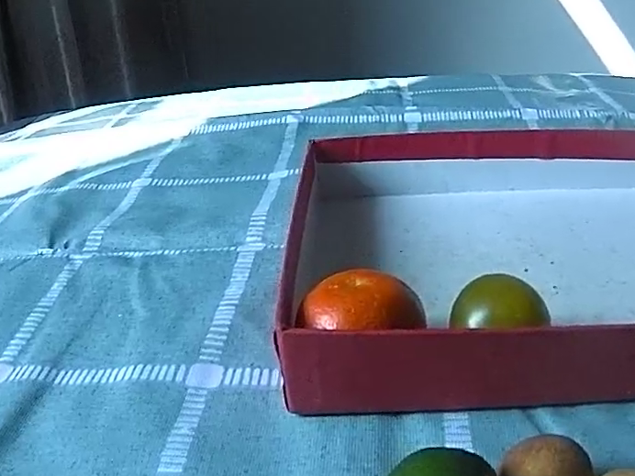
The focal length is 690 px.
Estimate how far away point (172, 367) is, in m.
0.255
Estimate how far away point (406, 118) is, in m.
0.501
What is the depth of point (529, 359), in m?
0.204
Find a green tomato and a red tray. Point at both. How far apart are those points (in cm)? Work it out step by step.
Green tomato: pixel (497, 300), depth ≈ 21.6 cm
Red tray: pixel (625, 229), depth ≈ 31.6 cm
Offset across the image ≈ 10.6 cm
Depth offset = 31.6 - 21.6 = 10.0 cm
Straight-line distance = √(offset across the image² + depth offset²) = √(10.6² + 10.0²) = 14.6 cm
